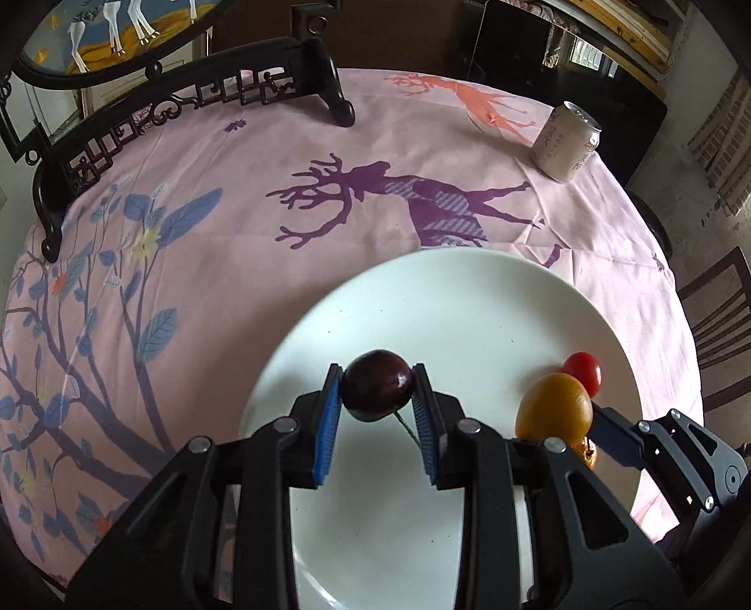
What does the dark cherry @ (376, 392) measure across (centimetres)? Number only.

3.0

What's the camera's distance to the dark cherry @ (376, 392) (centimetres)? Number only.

10.3

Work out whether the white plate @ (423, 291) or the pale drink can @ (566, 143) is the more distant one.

pale drink can

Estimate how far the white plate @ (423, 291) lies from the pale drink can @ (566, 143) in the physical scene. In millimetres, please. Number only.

253

